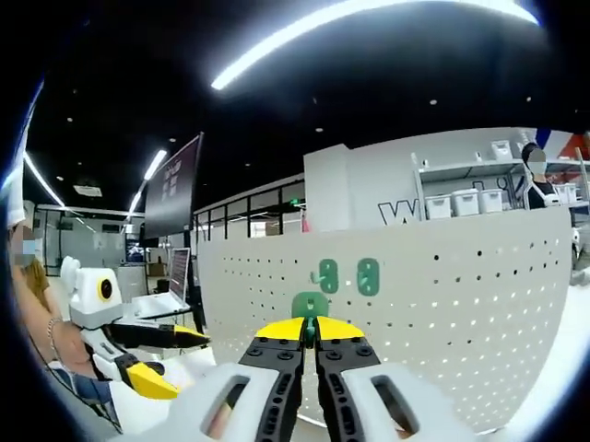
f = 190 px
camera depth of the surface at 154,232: 27.8 inches
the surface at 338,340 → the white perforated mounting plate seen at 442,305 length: 6.1 inches
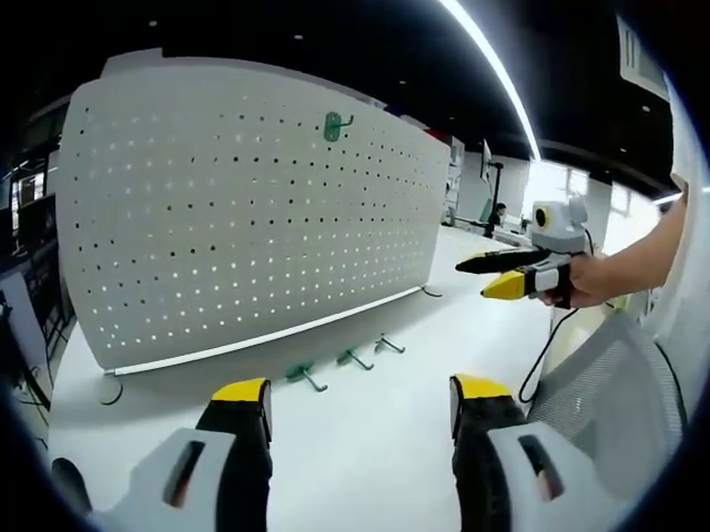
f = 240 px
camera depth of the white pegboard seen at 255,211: 10.2 inches
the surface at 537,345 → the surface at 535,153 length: 214.9 inches
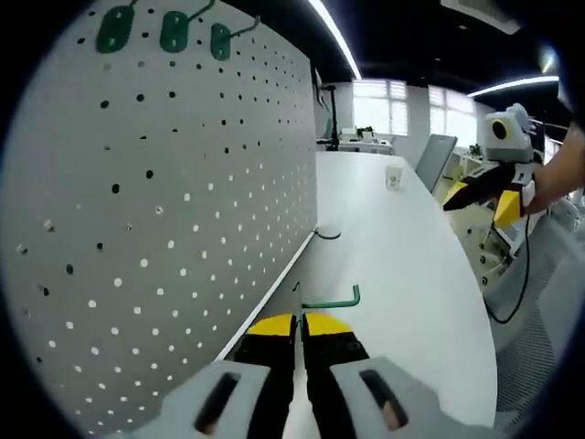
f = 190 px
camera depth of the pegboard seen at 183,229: 5.0 inches
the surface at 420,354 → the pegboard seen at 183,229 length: 11.0 inches
